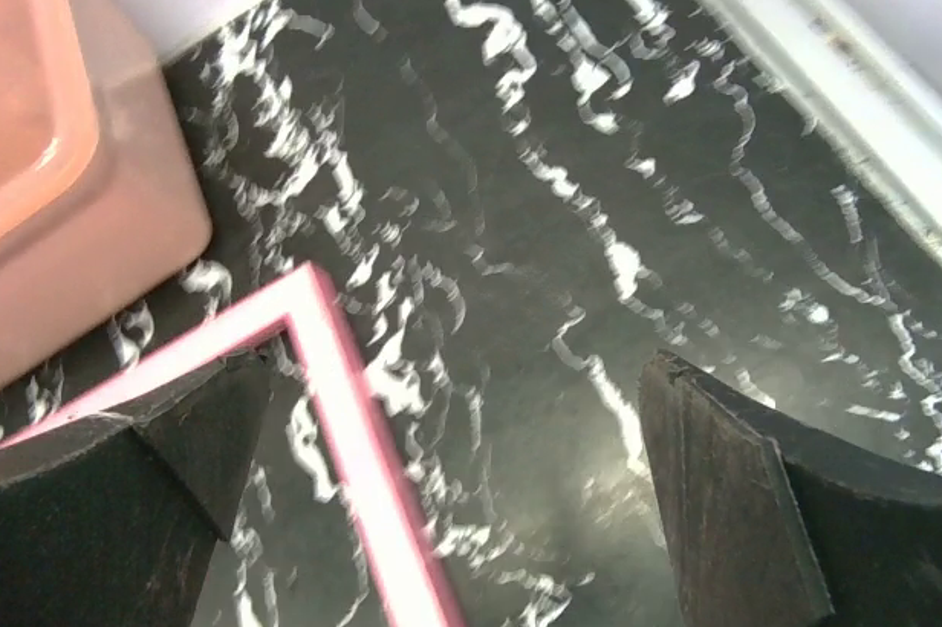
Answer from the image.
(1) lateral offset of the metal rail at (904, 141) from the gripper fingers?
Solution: 7.9 inches to the right
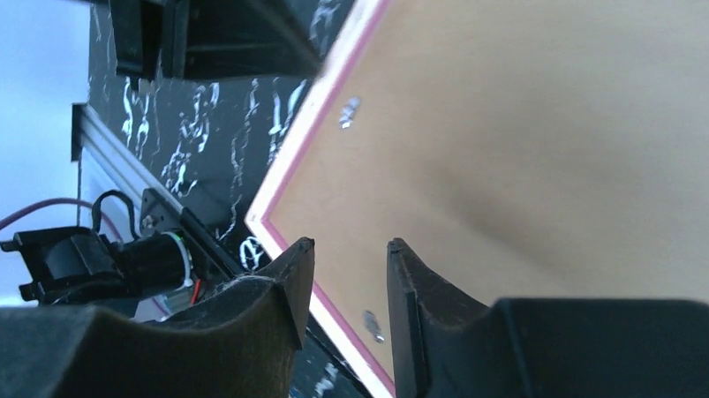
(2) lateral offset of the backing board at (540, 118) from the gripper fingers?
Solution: 3.7 inches to the right
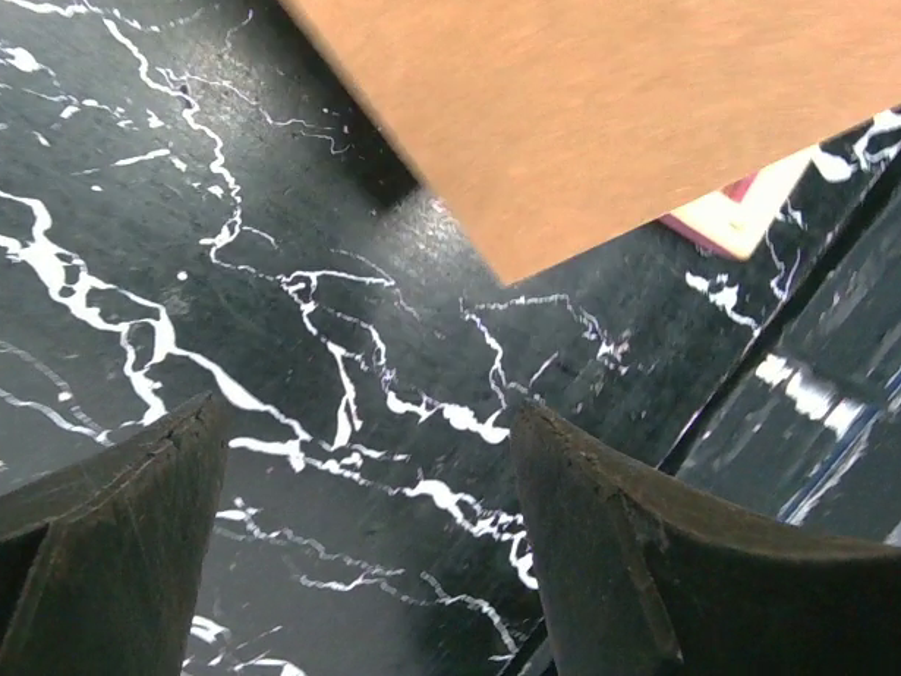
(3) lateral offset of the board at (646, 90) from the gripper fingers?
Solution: 2.1 inches to the right
